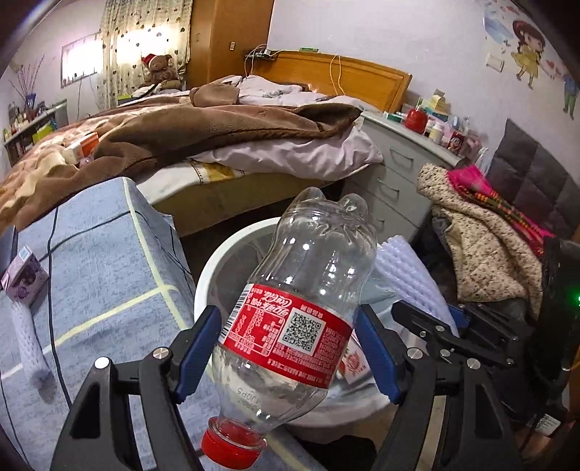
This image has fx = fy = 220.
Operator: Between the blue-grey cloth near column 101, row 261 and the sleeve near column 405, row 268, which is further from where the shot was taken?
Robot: blue-grey cloth
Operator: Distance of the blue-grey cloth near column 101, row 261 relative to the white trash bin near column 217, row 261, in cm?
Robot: 15.4
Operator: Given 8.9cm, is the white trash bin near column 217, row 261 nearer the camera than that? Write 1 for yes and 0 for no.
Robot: 0
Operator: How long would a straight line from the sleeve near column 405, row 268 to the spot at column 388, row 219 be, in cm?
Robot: 73.8
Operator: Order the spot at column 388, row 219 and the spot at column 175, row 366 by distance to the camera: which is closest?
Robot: spot at column 175, row 366
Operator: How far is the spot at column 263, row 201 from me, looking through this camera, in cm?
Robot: 72.4
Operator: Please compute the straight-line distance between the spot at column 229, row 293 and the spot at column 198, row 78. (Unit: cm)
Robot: 225.2
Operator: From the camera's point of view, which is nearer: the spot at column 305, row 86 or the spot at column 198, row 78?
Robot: spot at column 305, row 86
